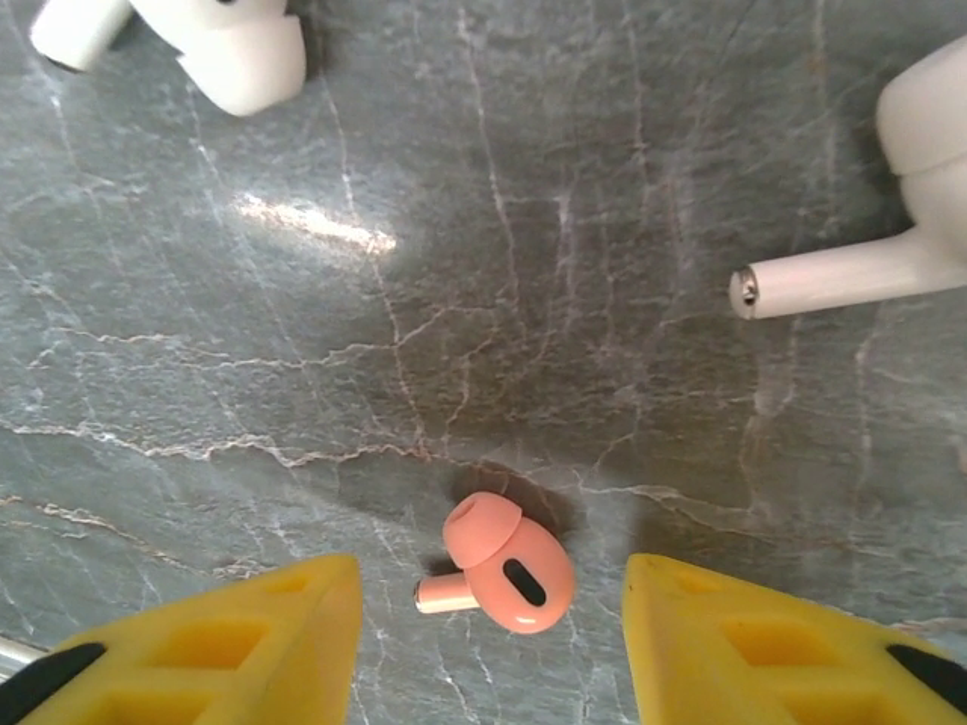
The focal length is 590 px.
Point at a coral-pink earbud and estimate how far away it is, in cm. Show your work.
Location: (519, 573)
Endpoints: (445, 547), (570, 602)
Apparent size = sqrt((570 - 445)^2 + (602 - 547)^2) = 137 px
Physical size ≈ 2.1 cm
Distance from the camera = focal length * physical size / apparent size = 590 * 2.1 / 137 = 9.0 cm
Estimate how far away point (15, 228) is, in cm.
8.8
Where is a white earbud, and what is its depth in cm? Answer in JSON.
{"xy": [922, 114], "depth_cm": 5.1}
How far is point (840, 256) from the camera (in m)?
0.061
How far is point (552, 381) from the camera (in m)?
0.081
